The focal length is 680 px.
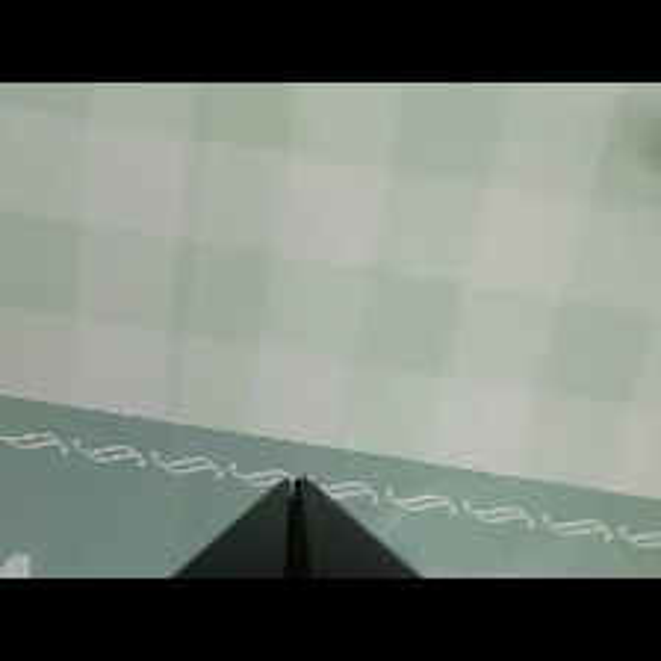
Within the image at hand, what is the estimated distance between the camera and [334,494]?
31.6 cm

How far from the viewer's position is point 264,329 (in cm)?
29.6

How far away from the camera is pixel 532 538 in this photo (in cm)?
31.7

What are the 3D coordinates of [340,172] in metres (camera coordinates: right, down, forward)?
(0.022, -0.080, 0.276)

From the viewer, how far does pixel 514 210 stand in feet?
0.92

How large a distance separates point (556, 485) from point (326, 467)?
0.11m

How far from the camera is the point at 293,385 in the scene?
0.992 ft

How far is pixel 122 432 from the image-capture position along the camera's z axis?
1.017 feet

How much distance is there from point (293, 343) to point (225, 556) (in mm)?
166

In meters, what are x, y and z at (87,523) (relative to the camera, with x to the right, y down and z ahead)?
(-0.095, 0.075, 0.323)

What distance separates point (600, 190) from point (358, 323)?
11.1 cm

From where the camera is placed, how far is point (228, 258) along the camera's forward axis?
0.943ft

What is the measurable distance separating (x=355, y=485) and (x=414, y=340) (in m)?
0.07

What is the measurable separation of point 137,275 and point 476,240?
0.14 meters

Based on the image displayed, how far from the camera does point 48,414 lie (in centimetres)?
30.8

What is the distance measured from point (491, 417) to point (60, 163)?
214mm

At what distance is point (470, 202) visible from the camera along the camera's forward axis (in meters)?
0.28

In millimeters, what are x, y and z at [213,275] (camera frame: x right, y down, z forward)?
(-31, -39, 290)
